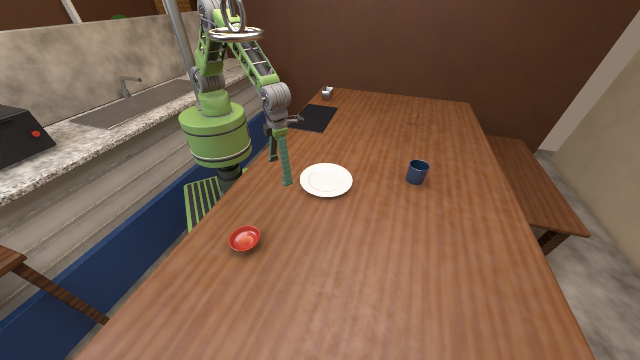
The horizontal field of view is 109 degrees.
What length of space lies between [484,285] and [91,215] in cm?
209.7

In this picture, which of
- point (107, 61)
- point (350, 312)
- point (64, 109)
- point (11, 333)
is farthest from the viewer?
point (107, 61)

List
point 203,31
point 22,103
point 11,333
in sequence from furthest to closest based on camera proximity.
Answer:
point 22,103
point 11,333
point 203,31

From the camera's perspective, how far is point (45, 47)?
4.586 ft

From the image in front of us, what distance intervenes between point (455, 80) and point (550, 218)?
1.79 metres

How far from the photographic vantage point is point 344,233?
96.7 centimetres

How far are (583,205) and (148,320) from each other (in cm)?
358.3

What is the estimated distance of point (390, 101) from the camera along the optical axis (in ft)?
6.90

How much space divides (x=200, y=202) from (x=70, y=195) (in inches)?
26.00

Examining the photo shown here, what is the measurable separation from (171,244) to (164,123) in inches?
38.80

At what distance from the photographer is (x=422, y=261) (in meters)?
0.87

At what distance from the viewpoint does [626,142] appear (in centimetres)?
203.8

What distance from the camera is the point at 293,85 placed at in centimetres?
330.5

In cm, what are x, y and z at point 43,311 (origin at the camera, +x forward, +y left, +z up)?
(116.9, 141.5, -67.3)

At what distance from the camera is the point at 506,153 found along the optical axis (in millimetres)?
2226

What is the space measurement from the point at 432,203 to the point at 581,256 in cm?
183.5

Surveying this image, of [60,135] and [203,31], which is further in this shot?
[60,135]

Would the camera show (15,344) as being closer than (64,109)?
Yes

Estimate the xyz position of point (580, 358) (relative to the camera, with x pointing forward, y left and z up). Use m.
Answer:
(0.648, -0.739, -0.506)

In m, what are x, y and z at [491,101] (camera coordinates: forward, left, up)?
(2.697, -2.025, 0.927)

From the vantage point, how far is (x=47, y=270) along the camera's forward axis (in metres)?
1.26

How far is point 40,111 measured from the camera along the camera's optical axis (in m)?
1.43

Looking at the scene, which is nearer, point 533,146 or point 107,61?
point 107,61
